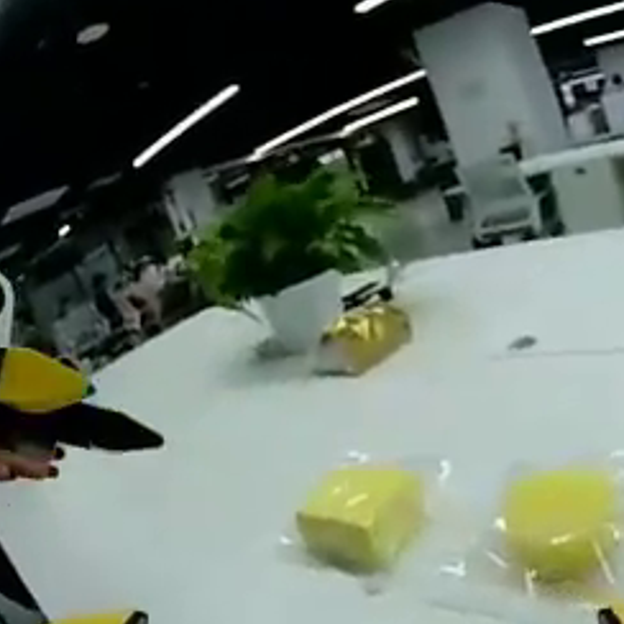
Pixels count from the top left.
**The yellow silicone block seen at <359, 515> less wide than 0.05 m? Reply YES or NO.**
NO.

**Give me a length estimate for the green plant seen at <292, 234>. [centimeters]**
36.8 cm.

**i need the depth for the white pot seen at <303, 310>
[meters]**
0.947 m.

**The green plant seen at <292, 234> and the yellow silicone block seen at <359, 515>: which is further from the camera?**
The green plant.

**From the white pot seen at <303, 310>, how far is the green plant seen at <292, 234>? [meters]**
0.138 m.

